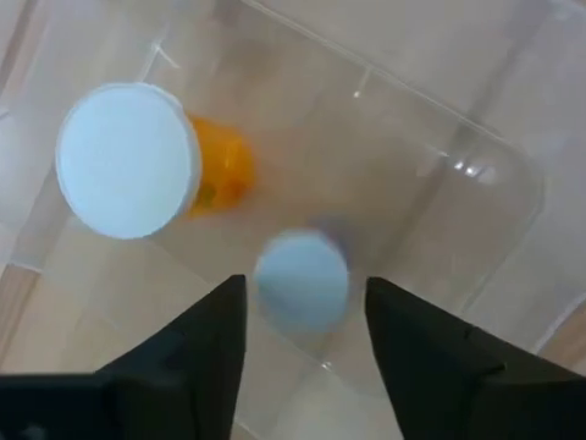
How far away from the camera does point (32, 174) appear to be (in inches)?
7.85

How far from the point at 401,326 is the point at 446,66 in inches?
4.48

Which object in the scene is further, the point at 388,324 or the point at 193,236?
the point at 193,236

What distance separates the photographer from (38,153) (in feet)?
0.648

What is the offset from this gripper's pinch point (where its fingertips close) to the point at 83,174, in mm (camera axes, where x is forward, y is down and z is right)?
(2, -33, -65)

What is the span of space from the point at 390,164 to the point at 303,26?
0.067 m

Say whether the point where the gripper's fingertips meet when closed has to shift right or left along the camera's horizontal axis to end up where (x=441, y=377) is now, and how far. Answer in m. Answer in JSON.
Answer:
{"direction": "right", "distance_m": 0.021}

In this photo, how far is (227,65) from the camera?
0.564 feet

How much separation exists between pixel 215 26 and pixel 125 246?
0.112m

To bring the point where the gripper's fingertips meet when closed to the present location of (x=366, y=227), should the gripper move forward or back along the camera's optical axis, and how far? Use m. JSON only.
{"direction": "forward", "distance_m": 0.057}

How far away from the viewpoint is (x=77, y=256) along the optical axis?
0.199 meters

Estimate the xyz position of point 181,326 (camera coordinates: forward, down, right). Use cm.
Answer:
(7.3, 2.0, -2.1)

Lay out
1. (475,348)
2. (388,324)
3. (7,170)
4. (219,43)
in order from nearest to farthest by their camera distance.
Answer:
(475,348) < (388,324) < (219,43) < (7,170)

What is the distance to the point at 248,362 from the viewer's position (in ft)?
0.604

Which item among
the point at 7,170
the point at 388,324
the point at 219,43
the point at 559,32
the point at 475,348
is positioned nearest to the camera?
the point at 475,348

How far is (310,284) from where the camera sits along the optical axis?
100 mm

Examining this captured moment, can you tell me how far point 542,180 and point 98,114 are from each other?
6.10 inches

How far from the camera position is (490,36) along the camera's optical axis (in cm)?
15.0

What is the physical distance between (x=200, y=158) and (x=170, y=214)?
0.018 meters

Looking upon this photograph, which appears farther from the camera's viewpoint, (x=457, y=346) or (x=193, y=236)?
(x=193, y=236)

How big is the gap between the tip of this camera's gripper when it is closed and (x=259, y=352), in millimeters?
86

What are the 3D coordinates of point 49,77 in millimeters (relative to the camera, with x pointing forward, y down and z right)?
(192, -72, -123)

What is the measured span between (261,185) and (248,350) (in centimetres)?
7.7

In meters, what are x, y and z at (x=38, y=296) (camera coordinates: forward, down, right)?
(0.207, 0.042, -0.139)

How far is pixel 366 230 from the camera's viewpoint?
0.167 metres

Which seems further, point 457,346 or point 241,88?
point 241,88

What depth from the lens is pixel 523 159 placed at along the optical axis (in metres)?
0.152
